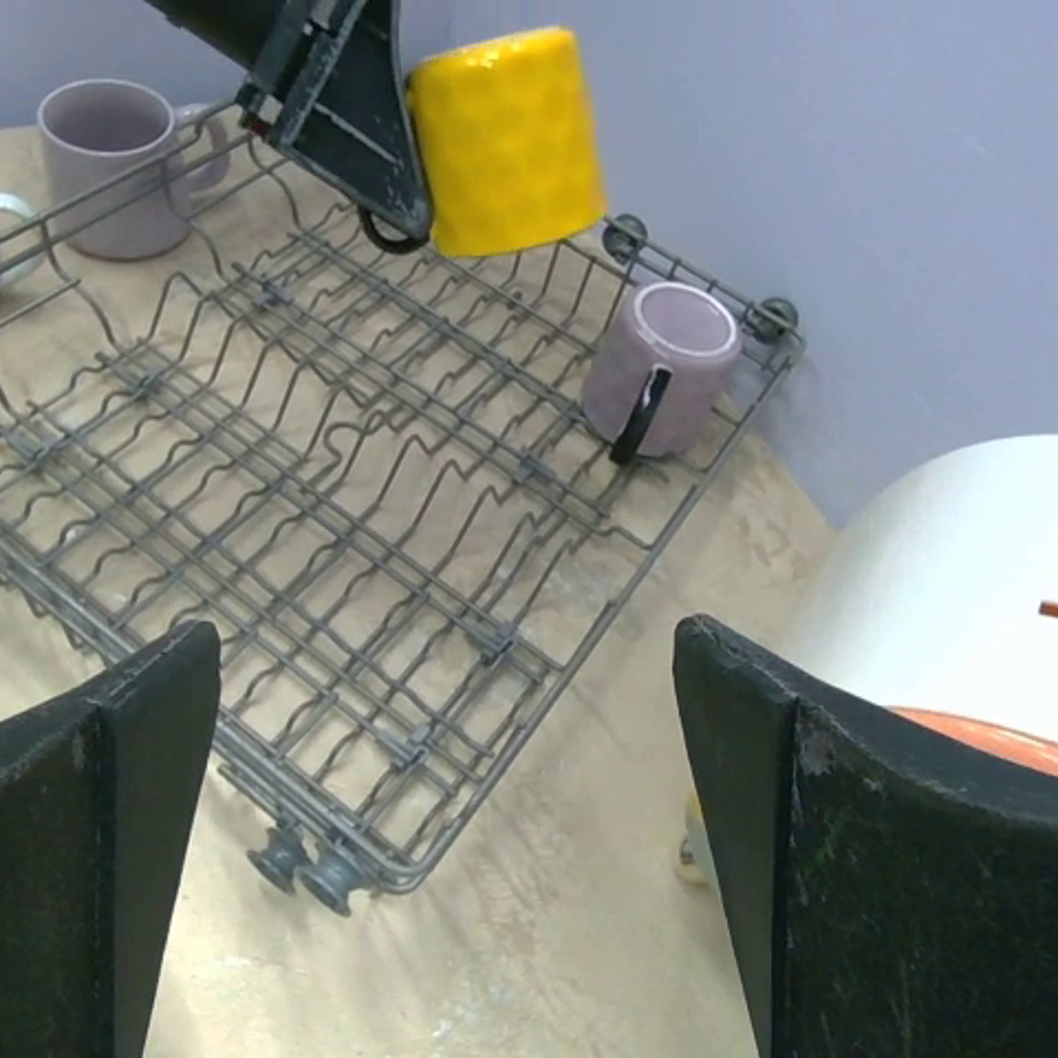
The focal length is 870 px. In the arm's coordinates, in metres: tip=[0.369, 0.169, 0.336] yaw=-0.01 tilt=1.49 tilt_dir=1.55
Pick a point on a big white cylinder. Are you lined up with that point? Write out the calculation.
Big white cylinder: at (988, 574)
Spot straight below the gripper: (345, 949)
Error right in the picture ≈ 0.214 m
Error up in the picture ≈ 0.094 m
Picture right, in the arm's axes = (cos(yaw), sin(yaw)) = (cos(-0.01), sin(-0.01)) = (1.000, -0.010)
Picture up, in the arm's axes = (-sin(yaw), cos(yaw)) = (0.010, 1.000)
Move = error right · picture right + error up · picture up = 0.214 · (1.000, -0.010) + 0.094 · (0.010, 1.000) = (0.215, 0.092) m
Target = tip + move = (0.369, 0.169) + (0.215, 0.092) = (0.584, 0.261) m
Distance to move = √(0.215² + 0.092²) = 0.234 m
Lined up (within 0.02 m)? 0.234 ≥ 0.02, so no
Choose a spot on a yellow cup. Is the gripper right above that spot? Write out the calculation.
Yellow cup: at (503, 137)
Spot straight below the gripper: (345, 949)
Error right in the picture ≈ 0.035 m
Error up in the picture ≈ 0.282 m
Picture right, in the arm's axes = (cos(yaw), sin(yaw)) = (cos(-0.01), sin(-0.01)) = (1.000, -0.010)
Picture up, in the arm's axes = (-sin(yaw), cos(yaw)) = (0.010, 1.000)
Move = error right · picture right + error up · picture up = 0.035 · (1.000, -0.010) + 0.282 · (0.010, 1.000) = (0.038, 0.282) m
Target = tip + move = (0.369, 0.169) + (0.038, 0.282) = (0.407, 0.451) m
Distance to move = √(0.038² + 0.282²) = 0.285 m
Lined up (within 0.02 m)? 0.285 ≥ 0.02, so no
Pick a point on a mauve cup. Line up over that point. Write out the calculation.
Mauve cup: at (657, 364)
Spot straight below the gripper: (345, 949)
Error right in the picture ≈ 0.167 m
Error up in the picture ≈ 0.325 m
Picture right, in the arm's axes = (cos(yaw), sin(yaw)) = (cos(-0.01), sin(-0.01)) = (1.000, -0.010)
Picture up, in the arm's axes = (-sin(yaw), cos(yaw)) = (0.010, 1.000)
Move = error right · picture right + error up · picture up = 0.167 · (1.000, -0.010) + 0.325 · (0.010, 1.000) = (0.170, 0.323) m
Target = tip + move = (0.369, 0.169) + (0.170, 0.323) = (0.539, 0.492) m
Distance to move = √(0.170² + 0.323²) = 0.365 m
Lined up to begin with (within 0.02 m)? 0.365 ≥ 0.02, so no
